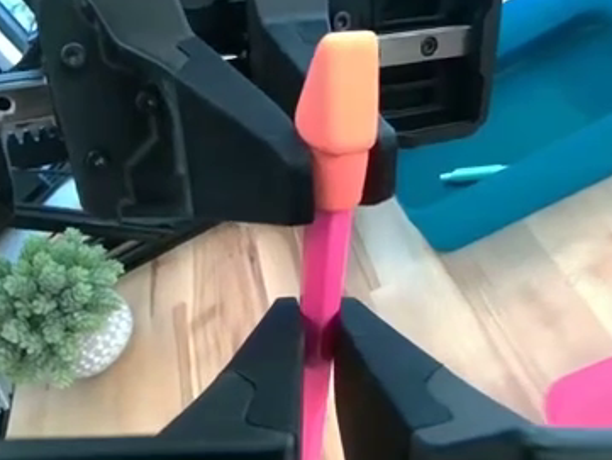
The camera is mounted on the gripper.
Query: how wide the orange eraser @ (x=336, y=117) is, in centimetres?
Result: Around 1.3 cm, I'd say.
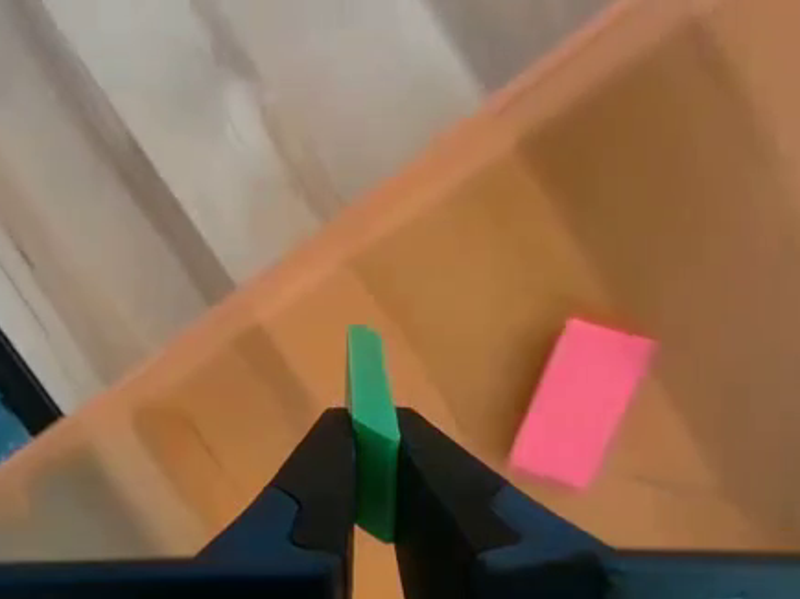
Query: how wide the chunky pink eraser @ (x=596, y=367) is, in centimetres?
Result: Around 2.2 cm, I'd say.
